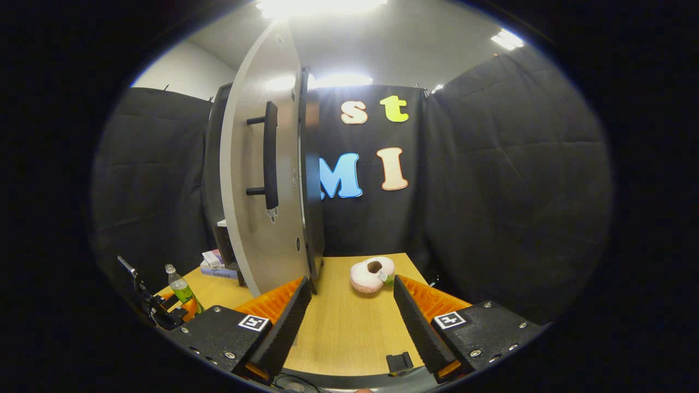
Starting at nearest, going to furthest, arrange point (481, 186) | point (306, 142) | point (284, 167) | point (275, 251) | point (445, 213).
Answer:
point (275, 251), point (284, 167), point (306, 142), point (481, 186), point (445, 213)

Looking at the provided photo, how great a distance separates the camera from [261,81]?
0.162 metres

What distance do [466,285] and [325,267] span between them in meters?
0.693

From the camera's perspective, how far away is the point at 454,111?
0.702 meters

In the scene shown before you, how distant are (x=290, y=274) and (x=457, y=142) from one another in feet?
3.041

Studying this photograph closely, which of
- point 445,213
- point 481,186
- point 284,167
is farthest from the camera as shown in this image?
point 445,213

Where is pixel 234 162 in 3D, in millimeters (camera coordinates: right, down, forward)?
(-111, -41, 136)

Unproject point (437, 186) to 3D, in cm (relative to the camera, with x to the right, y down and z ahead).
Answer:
(47.3, -8.5, 87.0)

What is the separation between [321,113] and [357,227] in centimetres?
83.5

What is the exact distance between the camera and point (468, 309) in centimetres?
6.4

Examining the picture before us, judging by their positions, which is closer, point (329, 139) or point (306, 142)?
point (306, 142)

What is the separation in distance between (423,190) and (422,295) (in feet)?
3.041

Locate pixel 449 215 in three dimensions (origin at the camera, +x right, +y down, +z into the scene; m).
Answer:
(0.499, 0.084, 0.782)

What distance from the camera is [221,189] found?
0.134m

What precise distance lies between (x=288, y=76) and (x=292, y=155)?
0.718 ft

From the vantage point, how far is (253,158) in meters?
0.180

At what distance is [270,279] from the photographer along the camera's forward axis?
0.667ft

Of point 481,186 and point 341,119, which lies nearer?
point 481,186

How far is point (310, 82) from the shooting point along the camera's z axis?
1.420ft

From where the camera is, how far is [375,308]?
0.461m

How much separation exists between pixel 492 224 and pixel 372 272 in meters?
0.541

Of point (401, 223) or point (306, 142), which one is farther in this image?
point (401, 223)

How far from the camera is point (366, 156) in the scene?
0.967 metres
